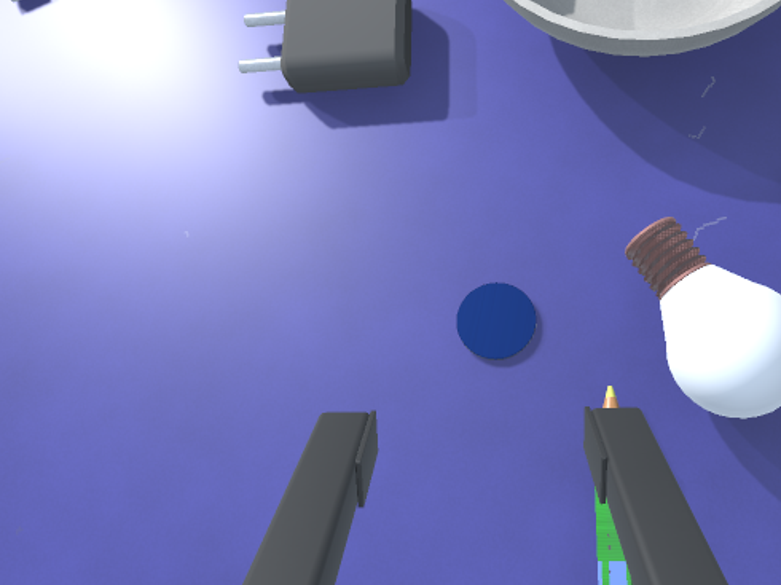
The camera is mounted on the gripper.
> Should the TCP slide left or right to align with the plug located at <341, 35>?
left
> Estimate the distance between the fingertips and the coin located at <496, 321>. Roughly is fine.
about 64 millimeters
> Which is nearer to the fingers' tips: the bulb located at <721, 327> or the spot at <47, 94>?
the bulb located at <721, 327>
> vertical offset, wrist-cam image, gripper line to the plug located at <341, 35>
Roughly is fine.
up 83 millimeters
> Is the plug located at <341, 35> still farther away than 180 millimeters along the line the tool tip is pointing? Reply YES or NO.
NO
